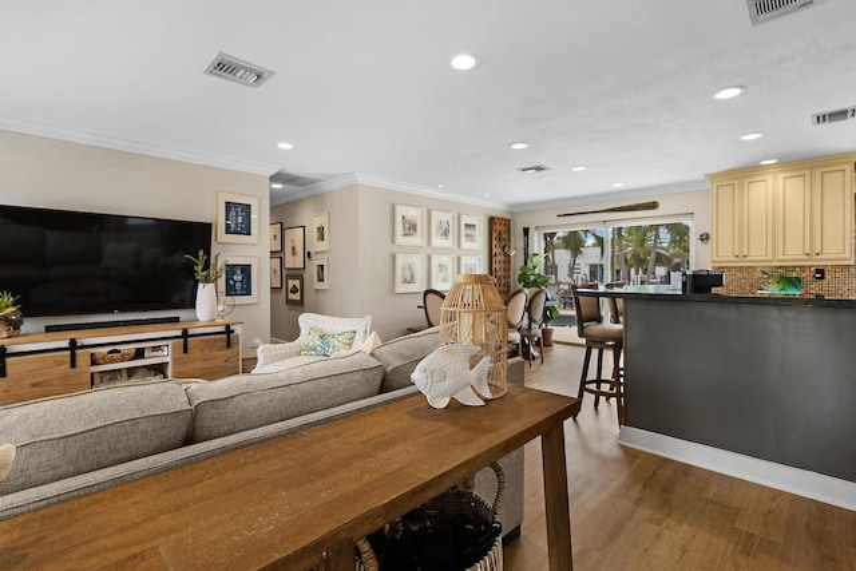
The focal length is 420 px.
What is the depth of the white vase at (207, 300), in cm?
392.4
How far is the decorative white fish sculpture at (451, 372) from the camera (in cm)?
129.6
